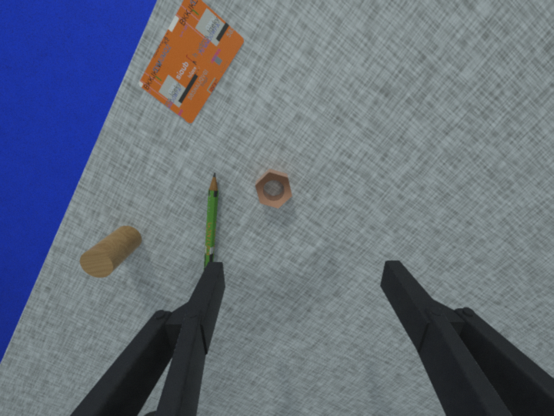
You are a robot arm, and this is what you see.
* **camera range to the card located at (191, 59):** 211 millimeters.
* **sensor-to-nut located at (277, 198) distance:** 245 millimeters.
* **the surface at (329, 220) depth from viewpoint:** 266 millimeters.
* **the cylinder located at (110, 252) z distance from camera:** 222 millimeters.
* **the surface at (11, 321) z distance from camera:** 1445 millimeters.
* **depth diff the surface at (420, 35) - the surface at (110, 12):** -736 millimeters.
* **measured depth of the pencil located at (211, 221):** 254 millimeters.
